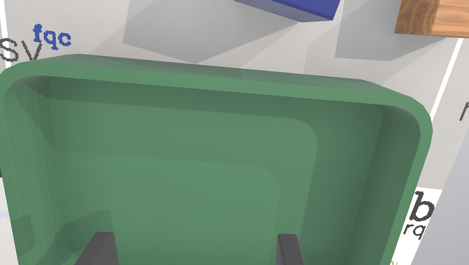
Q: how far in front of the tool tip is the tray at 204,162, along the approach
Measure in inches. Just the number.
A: 4.0
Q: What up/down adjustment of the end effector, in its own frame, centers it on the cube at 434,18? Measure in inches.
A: up 3.8
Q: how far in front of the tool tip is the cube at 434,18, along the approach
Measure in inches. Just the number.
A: 2.9
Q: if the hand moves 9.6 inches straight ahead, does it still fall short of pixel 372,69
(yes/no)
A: No
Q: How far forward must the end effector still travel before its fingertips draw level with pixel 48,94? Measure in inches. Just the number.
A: 3.9
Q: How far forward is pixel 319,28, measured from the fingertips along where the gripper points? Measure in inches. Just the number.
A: 4.3
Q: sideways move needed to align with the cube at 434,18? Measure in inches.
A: right 5.0
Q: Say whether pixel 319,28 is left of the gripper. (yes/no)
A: No
